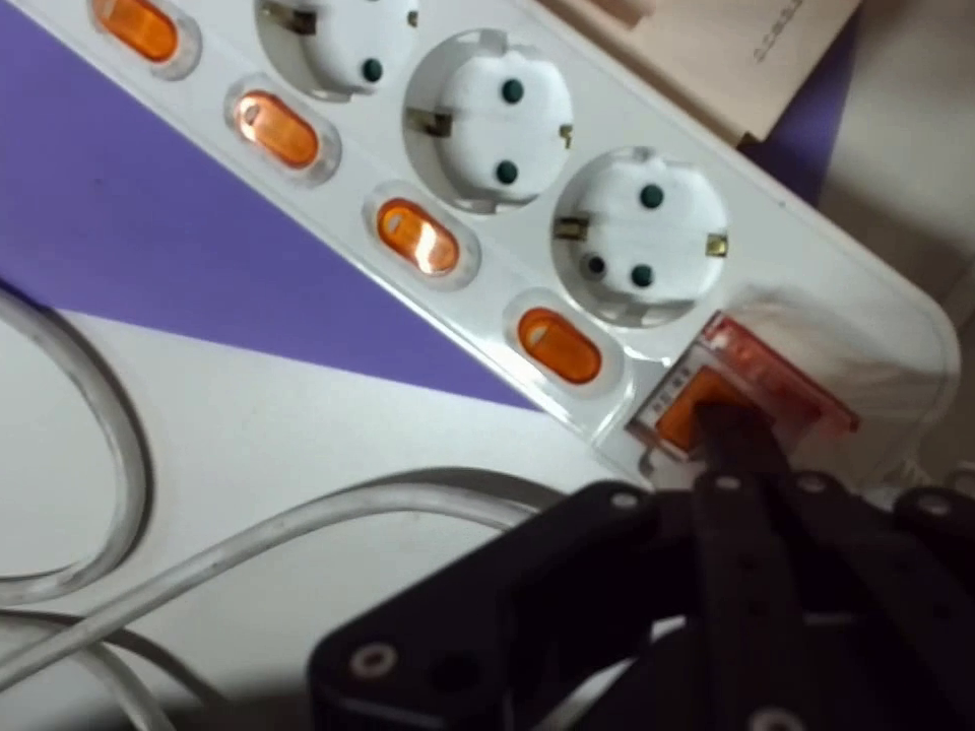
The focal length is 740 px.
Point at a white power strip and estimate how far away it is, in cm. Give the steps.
Position in the image: (431, 123)
Edges: (403, 301), (596, 48)
Size in the image = √((596 - 403)² + (301 - 48)²) = 318 px
Actual size ≈ 7.3 cm
Depth = focal length × actual size / size in the image = 740 × 7.3 / 318 = 17.0 cm
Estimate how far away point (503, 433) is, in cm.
22.3
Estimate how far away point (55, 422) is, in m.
0.251
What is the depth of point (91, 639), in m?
0.252
